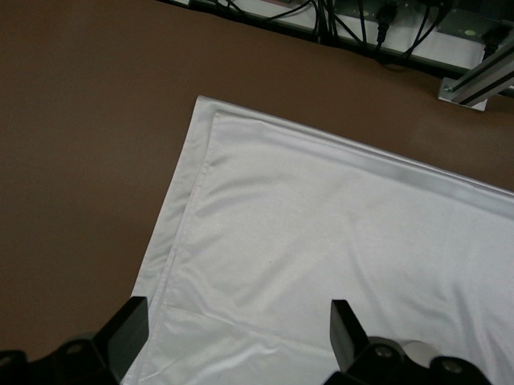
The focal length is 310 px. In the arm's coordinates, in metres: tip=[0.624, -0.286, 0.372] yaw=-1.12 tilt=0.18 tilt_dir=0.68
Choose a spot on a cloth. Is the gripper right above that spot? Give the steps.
Cloth: at (286, 216)
Going straight down, the gripper lands at: (263, 251)
Error right in the picture: about 0.040 m
Error up in the picture: about 0.058 m
Picture right, in the arm's axes = (cos(yaw), sin(yaw)) = (cos(-1.12), sin(-1.12)) = (0.436, -0.900)
Picture up, in the arm's axes = (-sin(yaw), cos(yaw)) = (0.900, 0.436)
Move = error right * picture right + error up * picture up = 0.040 * (0.436, -0.900) + 0.058 * (0.900, 0.436) = (0.070, -0.011) m
Goal = tip + move = (0.624, -0.286) + (0.070, -0.011) = (0.694, -0.297) m
Distance to move = sqrt(0.070^2 + (-0.011)^2) = 0.071 m
Lined up (within 0.02 m)? 0.071 >= 0.02, so no
